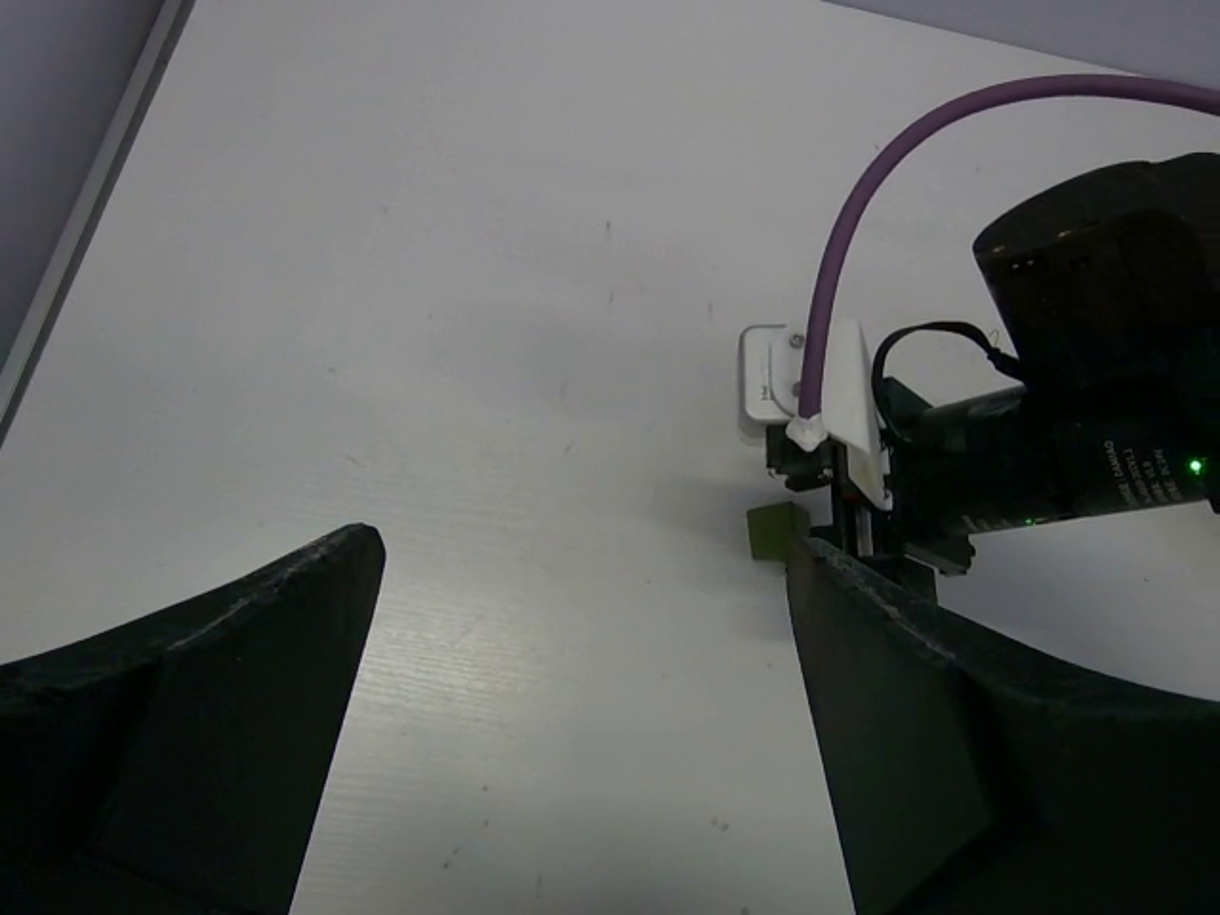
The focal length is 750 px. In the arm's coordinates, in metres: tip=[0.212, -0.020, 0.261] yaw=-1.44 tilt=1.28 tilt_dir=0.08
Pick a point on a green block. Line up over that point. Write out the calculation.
Green block: pixel (776, 525)
Going straight down, the gripper lands at: (511, 684)
Error right in the image ≈ 0.142 m
Error up in the image ≈ 0.089 m
Image right, in the arm's axes = (cos(yaw), sin(yaw)) = (cos(-1.44), sin(-1.44)) = (0.130, -0.991)
Image up, in the arm's axes = (-sin(yaw), cos(yaw)) = (0.991, 0.130)
Move = error right · image right + error up · image up = 0.142 · (0.130, -0.991) + 0.089 · (0.991, 0.130) = (0.107, -0.129) m
Goal = tip + move = (0.212, -0.020) + (0.107, -0.129) = (0.319, -0.149) m
Distance to move = √(0.107² + (-0.129)²) = 0.168 m
Already lined up (within 0.02 m)? 0.168 ≥ 0.02, so no
